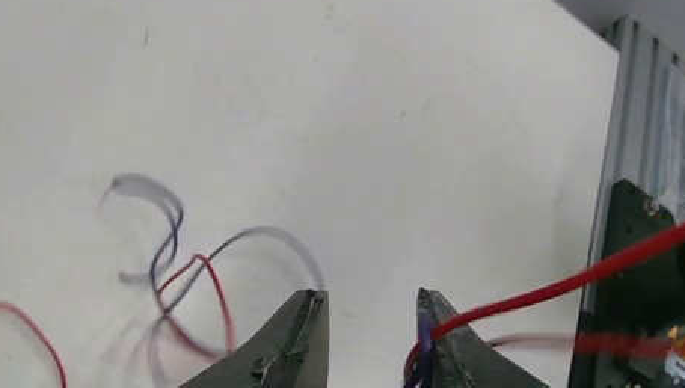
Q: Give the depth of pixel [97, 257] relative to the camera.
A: From the lens, pixel [97, 257] is about 0.333 metres away.
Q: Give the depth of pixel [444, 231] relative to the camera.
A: From the lens, pixel [444, 231] is about 0.439 metres away.
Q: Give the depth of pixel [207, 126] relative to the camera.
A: From the lens, pixel [207, 126] is about 0.390 metres away.
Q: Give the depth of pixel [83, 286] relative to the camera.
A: From the lens, pixel [83, 286] is about 0.325 metres away.
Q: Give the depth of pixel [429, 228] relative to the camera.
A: From the lens, pixel [429, 228] is about 0.435 metres away.
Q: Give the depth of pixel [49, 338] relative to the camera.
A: From the lens, pixel [49, 338] is about 0.309 metres away.
